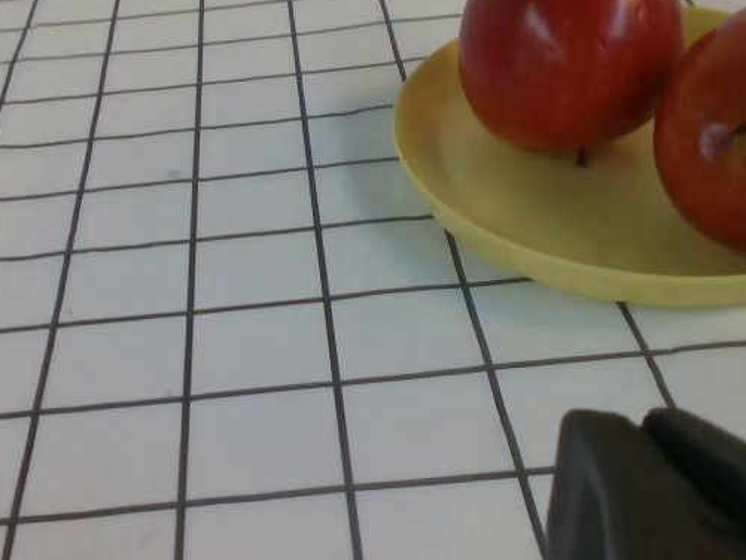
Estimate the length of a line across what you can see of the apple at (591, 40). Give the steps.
Physical size ≈ 7.4 cm
Edges: (459, 40), (682, 40)
Size in the image = 682 − 459 = 223 px
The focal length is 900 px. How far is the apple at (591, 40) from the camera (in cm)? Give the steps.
Distance from the camera = focal length × physical size ÷ size in the image = 900 × 7.4 ÷ 223 = 29.9 cm
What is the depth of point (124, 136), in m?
0.406
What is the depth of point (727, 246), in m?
0.282
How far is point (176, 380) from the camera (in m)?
0.294
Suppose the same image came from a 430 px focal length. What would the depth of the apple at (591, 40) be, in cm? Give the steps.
Distance from the camera = focal length × physical size ÷ size in the image = 430 × 7.4 ÷ 223 = 14.3 cm
